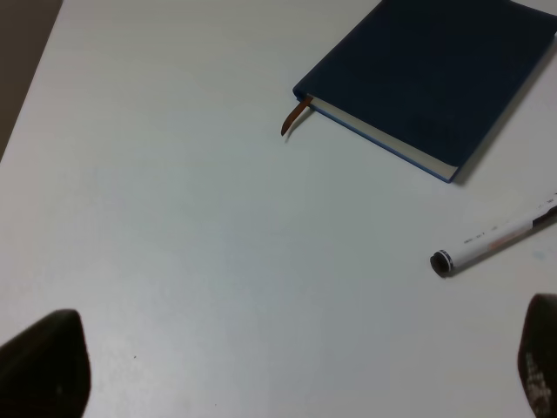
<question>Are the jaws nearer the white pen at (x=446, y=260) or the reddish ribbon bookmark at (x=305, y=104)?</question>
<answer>The white pen</answer>
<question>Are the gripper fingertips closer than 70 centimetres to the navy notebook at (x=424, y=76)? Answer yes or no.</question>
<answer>Yes</answer>
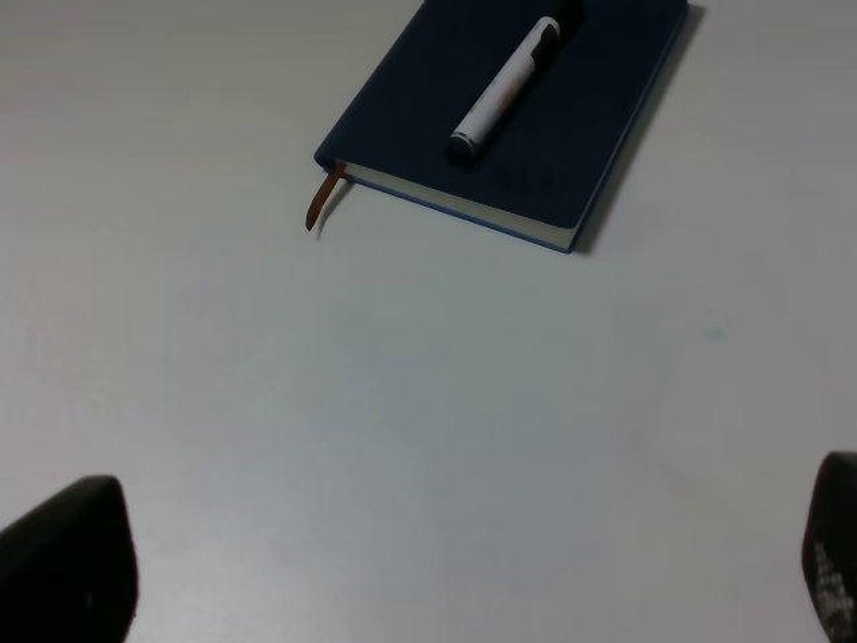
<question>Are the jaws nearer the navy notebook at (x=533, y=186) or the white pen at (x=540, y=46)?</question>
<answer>The navy notebook</answer>
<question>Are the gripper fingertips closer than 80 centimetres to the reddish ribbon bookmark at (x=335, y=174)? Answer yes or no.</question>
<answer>Yes</answer>
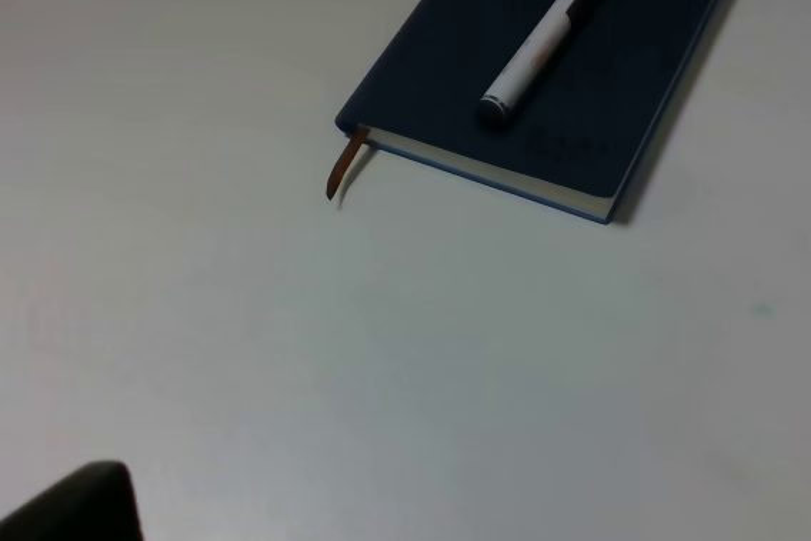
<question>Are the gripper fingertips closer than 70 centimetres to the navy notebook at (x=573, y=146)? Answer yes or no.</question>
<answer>Yes</answer>
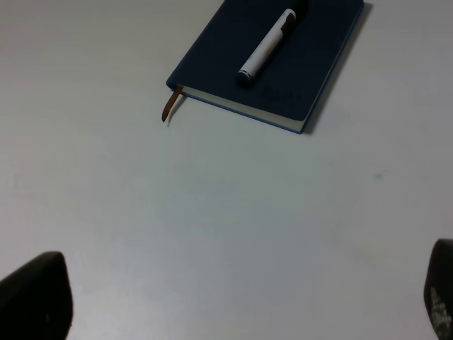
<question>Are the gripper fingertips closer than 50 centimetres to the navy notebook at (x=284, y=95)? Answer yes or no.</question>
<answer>Yes</answer>
